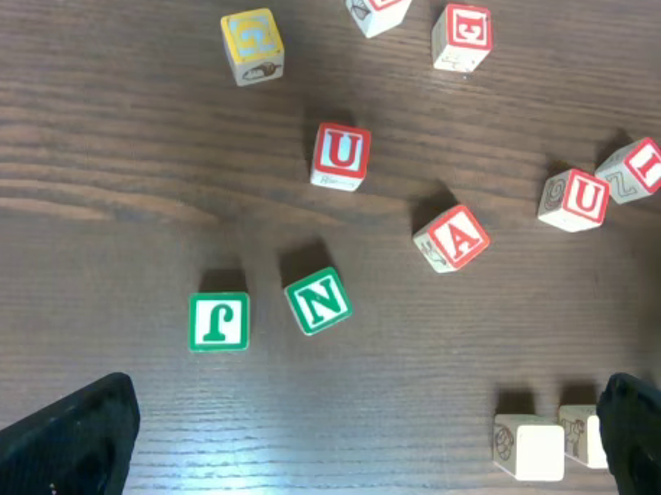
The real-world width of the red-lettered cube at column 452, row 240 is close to 3.7 centimetres.
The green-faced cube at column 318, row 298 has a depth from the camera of 25.7 centimetres.
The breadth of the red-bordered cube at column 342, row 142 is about 3.0 centimetres.
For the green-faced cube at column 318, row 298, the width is 3.0 centimetres.
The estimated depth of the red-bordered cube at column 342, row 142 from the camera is 27.2 centimetres.
